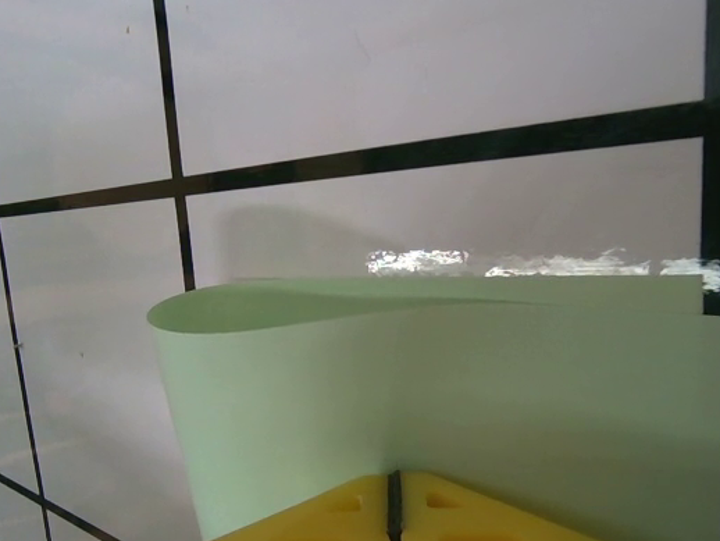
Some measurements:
How far is point <509, 520> away from the sheet at <496, 380>? No need to be exact.
=> 2 centimeters
i need the depth for the sheet at <496, 380>
No need to be exact.
=> 8 centimeters
depth of point <691, 203>
No need to be exact.
=> 6 centimeters
Can you see whether point <509, 520> or point <250, 310> is farther from the camera?
=> Point <250, 310>
How far into the scene is point <663, 462>, counting from the camera? No need to be exact.
=> 7 centimeters
What is the distance between the camera and point <521, 241>? No need to be exact.
=> 7 centimeters
Depth estimate for point <456, 392>, please. No need to be exact.
=> 8 centimeters
